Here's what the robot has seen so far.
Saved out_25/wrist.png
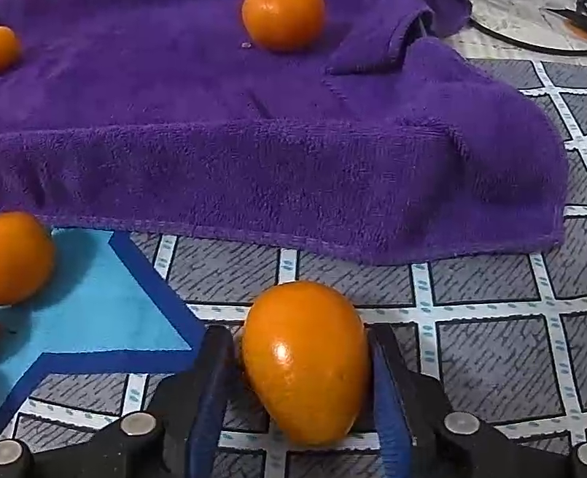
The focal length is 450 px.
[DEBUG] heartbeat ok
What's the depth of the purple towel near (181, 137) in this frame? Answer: Close to 13.2 centimeters.
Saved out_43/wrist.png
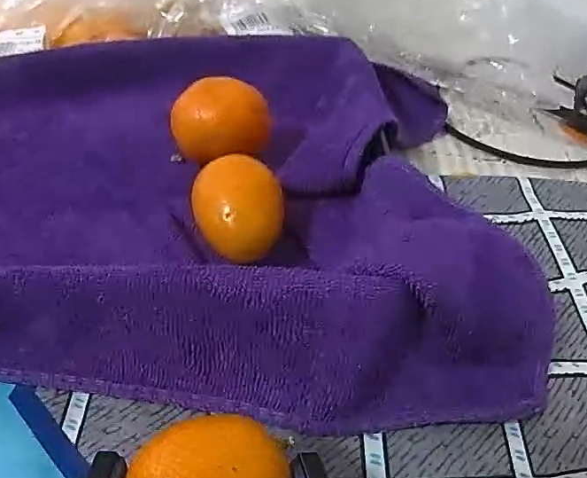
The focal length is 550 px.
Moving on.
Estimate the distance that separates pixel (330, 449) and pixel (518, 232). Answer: Roughly 12.8 centimeters.
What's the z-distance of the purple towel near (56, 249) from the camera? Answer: Somewhere near 19.2 centimeters.
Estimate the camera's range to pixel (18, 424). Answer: 13.7 centimeters, roughly.
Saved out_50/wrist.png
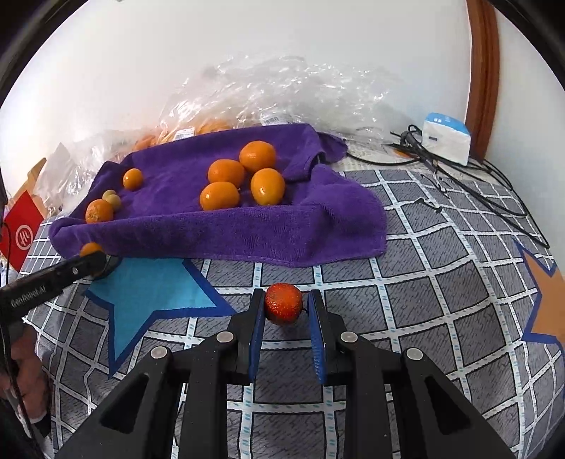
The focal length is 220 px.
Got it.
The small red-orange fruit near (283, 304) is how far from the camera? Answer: Close to 10.6 centimeters.
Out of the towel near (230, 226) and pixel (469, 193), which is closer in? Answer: The towel near (230, 226) is nearer.
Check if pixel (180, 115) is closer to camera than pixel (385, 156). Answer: no
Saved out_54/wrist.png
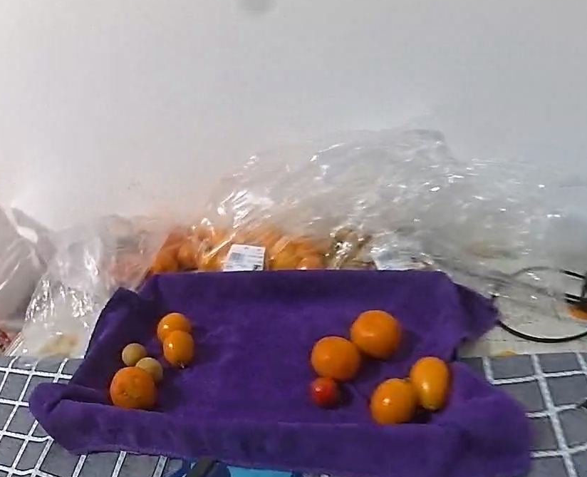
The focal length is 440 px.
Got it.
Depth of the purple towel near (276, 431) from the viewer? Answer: Around 26.6 centimeters.
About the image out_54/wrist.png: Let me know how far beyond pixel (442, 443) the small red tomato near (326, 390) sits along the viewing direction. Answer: My estimate is 7.5 centimeters.
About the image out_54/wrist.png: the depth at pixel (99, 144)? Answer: Estimated at 64.5 centimeters.
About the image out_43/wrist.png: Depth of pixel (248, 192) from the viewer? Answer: Its depth is about 17.8 centimeters.
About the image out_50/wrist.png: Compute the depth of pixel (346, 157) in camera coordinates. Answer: Somewhere near 27.7 centimeters.
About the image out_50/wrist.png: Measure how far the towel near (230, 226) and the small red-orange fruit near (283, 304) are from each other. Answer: Estimated: 7.1 centimeters.
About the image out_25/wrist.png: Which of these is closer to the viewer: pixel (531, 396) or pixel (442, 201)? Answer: I'd say pixel (531, 396).
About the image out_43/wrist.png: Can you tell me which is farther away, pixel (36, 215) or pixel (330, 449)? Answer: I'd go with pixel (36, 215).
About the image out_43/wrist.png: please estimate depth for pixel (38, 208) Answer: Its depth is about 21.5 centimeters.
